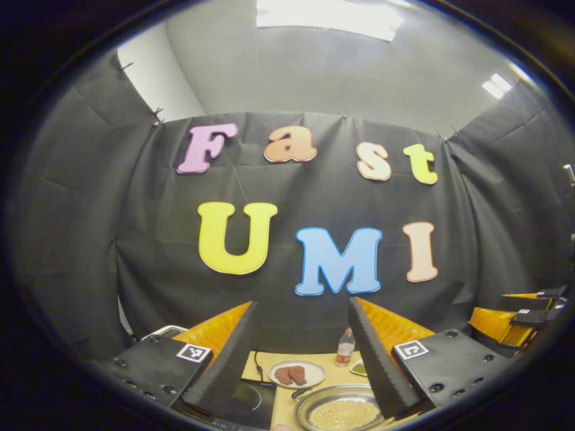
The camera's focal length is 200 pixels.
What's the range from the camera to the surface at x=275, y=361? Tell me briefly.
The distance from the camera to the surface at x=275, y=361 is 57.5 centimeters.

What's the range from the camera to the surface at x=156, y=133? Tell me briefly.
The distance from the camera to the surface at x=156, y=133 is 84.6 centimeters.

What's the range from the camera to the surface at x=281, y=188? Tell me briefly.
The distance from the camera to the surface at x=281, y=188 is 77.5 centimeters.

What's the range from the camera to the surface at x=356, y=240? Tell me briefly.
The distance from the camera to the surface at x=356, y=240 is 71.2 centimeters.

